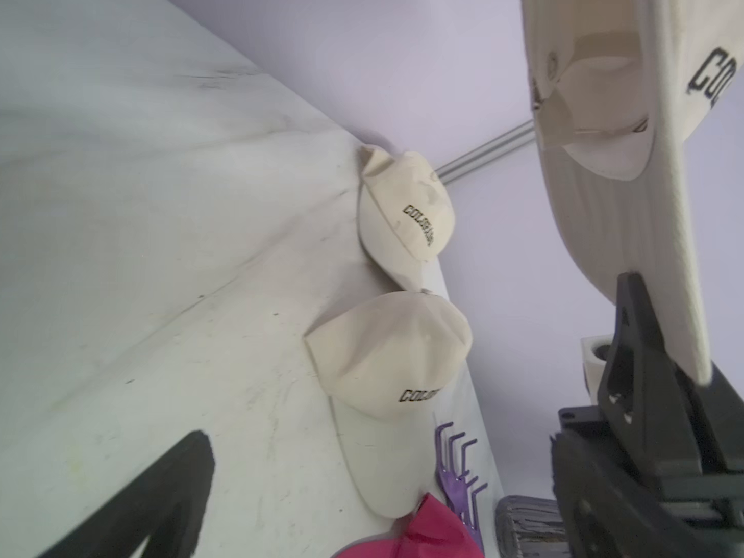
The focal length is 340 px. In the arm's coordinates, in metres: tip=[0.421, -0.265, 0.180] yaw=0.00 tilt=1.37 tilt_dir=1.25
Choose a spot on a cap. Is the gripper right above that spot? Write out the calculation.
Cap: at (405, 204)
Spot straight below the gripper: (101, 505)
Gap right in the picture ≈ 0.201 m
Gap up in the picture ≈ 0.358 m
Picture right, in the arm's axes = (cos(yaw), sin(yaw)) = (cos(0.00), sin(0.00)) = (1.000, 0.000)
Picture up, in the arm's axes = (-sin(yaw), cos(yaw)) = (0.000, 1.000)
Move = gap right · picture right + gap up · picture up = 0.201 · (1.000, 0.000) + 0.358 · (0.000, 1.000) = (0.201, 0.358) m
Target = tip + move = (0.421, -0.265) + (0.201, 0.358) = (0.622, 0.093) m
Length of the move = √(0.201² + 0.358²) = 0.411 m
Lined up (within 0.02 m)? 0.411 ≥ 0.02, so no
